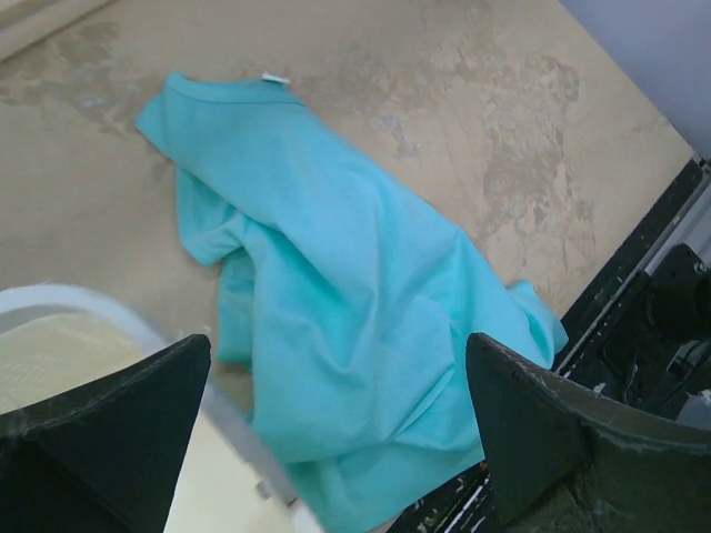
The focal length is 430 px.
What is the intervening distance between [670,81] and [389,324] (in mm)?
554

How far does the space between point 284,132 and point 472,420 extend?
0.30 metres

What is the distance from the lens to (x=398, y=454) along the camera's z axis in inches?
14.48

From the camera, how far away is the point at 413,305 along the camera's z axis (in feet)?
1.27

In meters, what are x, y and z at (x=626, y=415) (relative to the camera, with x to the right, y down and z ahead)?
(0.048, 0.027, 0.078)

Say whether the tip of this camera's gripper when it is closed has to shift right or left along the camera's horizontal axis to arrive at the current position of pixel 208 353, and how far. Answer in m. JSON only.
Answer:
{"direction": "left", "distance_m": 0.045}

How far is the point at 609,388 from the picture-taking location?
17.77 inches

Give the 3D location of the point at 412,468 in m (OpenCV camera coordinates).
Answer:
(0.045, 0.171, 0.372)

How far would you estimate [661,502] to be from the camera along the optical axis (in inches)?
2.18

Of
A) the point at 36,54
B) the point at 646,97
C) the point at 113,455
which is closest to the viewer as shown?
the point at 113,455

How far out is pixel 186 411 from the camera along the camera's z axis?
126 mm

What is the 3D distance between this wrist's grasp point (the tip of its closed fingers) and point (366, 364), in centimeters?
16.8

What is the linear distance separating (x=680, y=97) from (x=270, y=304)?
63.8 cm

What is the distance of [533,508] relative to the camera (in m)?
0.09

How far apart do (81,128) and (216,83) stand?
0.13 m

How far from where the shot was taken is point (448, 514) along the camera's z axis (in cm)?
38.2

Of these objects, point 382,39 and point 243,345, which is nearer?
point 243,345

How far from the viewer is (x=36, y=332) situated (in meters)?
0.19

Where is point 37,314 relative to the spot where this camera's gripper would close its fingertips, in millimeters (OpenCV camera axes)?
(-125, -7, 27)

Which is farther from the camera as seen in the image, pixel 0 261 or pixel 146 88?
pixel 146 88

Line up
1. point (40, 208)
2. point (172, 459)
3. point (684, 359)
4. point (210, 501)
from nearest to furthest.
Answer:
point (172, 459), point (210, 501), point (40, 208), point (684, 359)

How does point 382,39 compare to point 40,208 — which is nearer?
point 40,208

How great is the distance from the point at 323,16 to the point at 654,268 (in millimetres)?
486

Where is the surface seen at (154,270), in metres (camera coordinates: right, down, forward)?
(-0.177, 0.000, 0.369)

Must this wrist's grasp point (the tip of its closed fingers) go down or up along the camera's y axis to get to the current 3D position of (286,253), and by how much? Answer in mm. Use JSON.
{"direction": "up", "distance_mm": 38}

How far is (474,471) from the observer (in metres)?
0.40
